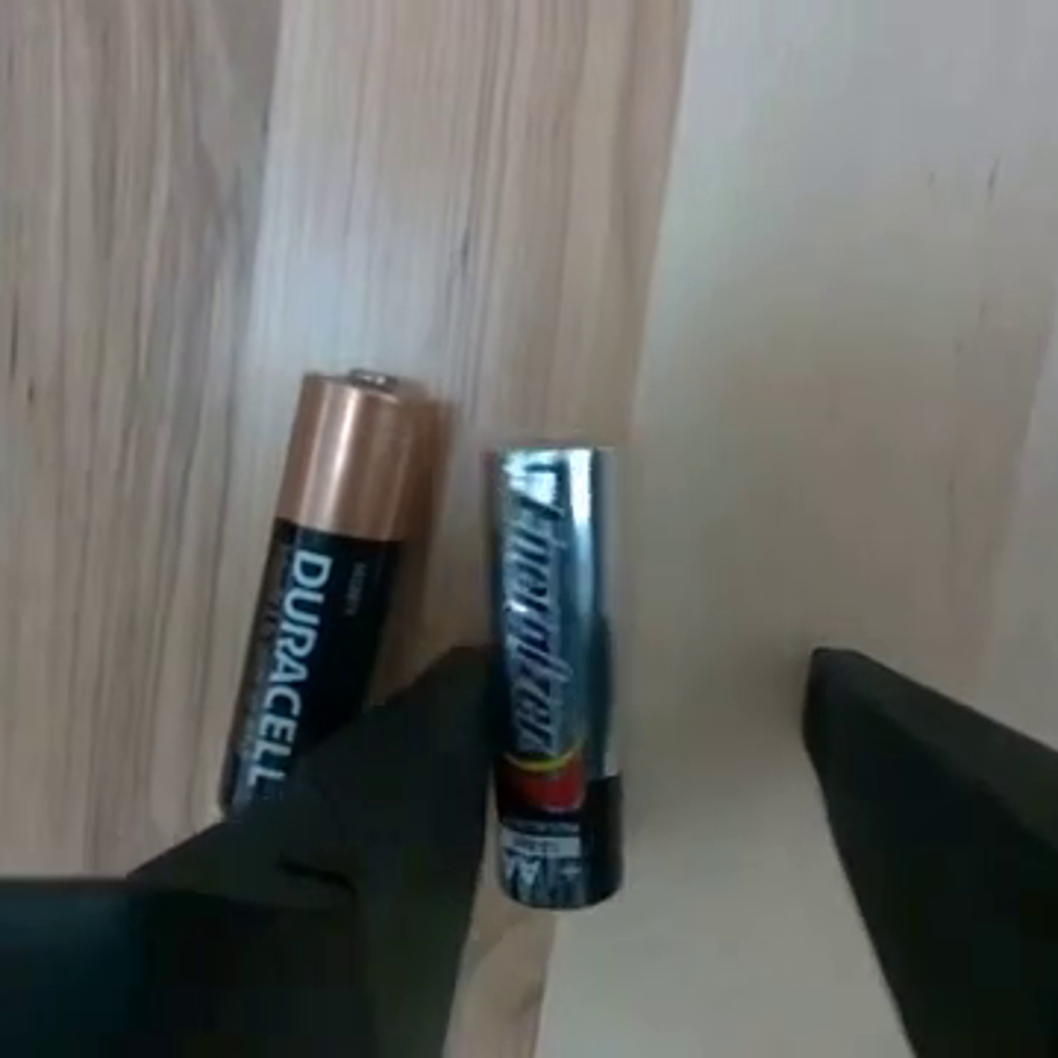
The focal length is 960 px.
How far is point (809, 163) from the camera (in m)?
0.10
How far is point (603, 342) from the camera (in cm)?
9.9
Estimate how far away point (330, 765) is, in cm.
7.7
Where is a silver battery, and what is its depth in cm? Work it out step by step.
Pixel: (556, 671)
Edge pixels: (548, 448), (561, 909)
Span in pixels = sqrt((561 - 548)^2 + (909 - 448)^2) = 461 px
Real span ≈ 4.6 cm
Distance = focal length * real span / span in pixels = 960 * 4.6 / 461 = 9.6 cm
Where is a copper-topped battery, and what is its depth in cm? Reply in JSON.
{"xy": [315, 589], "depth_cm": 9.4}
